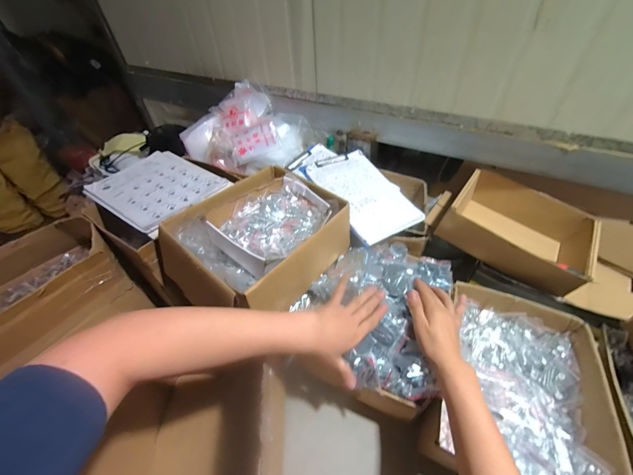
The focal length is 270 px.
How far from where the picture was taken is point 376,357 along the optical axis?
1.561 ft

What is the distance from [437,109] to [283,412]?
76.5 cm

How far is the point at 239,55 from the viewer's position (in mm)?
875

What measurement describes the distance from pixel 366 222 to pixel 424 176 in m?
0.445

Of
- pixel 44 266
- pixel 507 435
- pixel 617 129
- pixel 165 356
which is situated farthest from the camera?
pixel 44 266

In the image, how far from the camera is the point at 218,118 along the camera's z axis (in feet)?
2.912

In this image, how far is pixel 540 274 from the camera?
1.910ft

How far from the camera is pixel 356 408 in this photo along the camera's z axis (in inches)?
22.72

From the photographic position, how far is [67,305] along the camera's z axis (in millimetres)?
534

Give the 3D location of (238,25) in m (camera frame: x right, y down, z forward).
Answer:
(-0.233, -0.629, 0.814)

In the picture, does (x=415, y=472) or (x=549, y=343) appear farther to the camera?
(x=549, y=343)

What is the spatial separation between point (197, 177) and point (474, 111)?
682mm

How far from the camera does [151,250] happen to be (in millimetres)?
558

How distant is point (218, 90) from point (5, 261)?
0.854 metres

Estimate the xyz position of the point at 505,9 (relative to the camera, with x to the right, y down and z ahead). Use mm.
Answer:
(359, -432, 517)

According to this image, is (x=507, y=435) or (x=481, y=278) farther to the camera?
(x=481, y=278)

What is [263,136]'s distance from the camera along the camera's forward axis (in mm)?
799

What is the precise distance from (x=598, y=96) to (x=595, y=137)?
0.261ft

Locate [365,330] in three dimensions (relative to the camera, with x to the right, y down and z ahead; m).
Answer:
(0.082, 0.155, 0.457)

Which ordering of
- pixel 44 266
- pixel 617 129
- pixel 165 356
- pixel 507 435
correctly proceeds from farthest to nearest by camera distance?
pixel 44 266
pixel 617 129
pixel 507 435
pixel 165 356

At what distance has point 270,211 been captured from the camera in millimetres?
612

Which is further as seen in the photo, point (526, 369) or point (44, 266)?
point (44, 266)

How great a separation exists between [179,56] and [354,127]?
69.7cm
